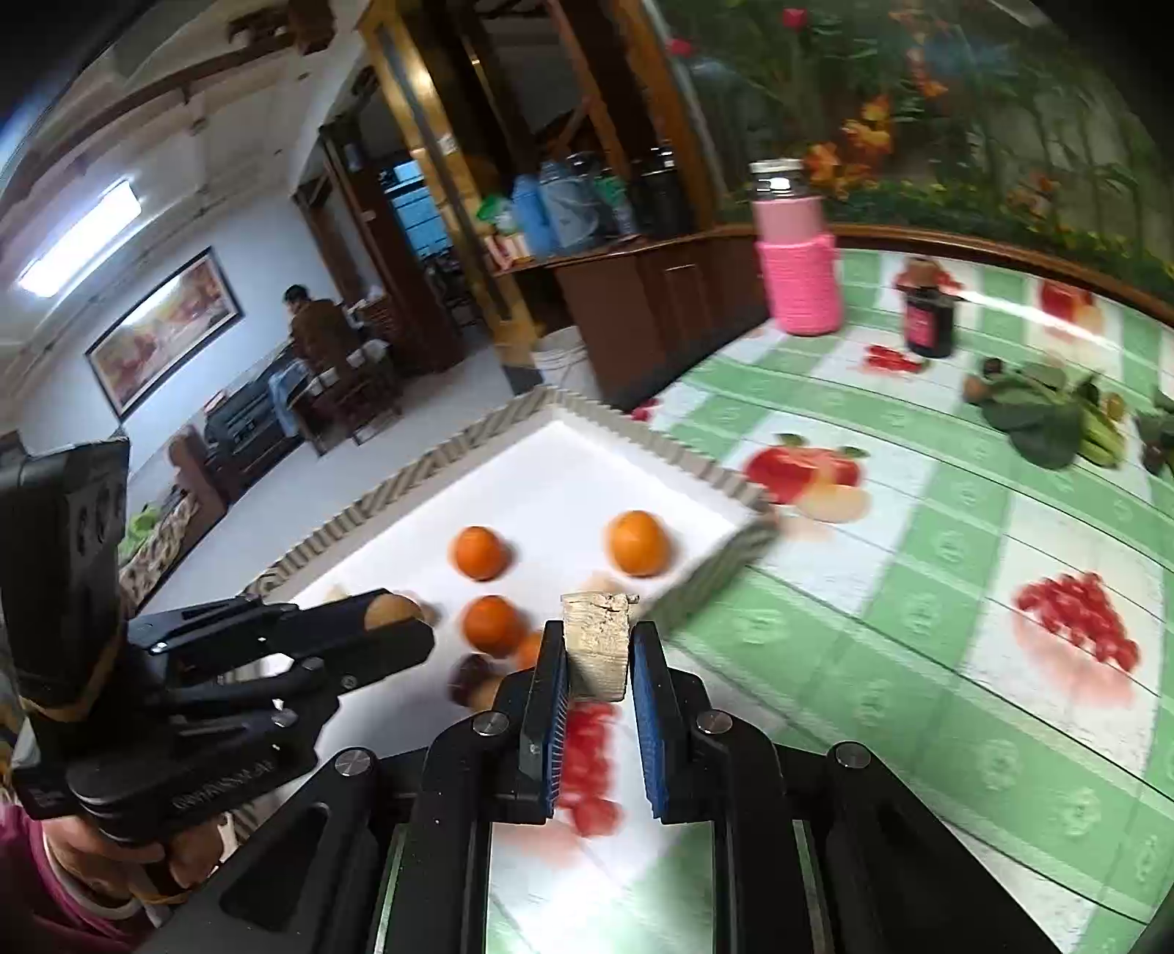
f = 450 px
Looking at the pale beige chunk, how wide is it in m? Tell me briefly. The pale beige chunk has a width of 0.016 m.
From the brown fruit seen at (392, 611), how far is the pale beige chunk seen at (599, 643) in m? Use a full sentence. The Euclidean distance from the brown fruit to the pale beige chunk measures 0.095 m.
Of the two, the pale beige chunk and the person, which one is farther back? Use a full sentence. Measured from the camera, the farther of the pale beige chunk and the person is the person.
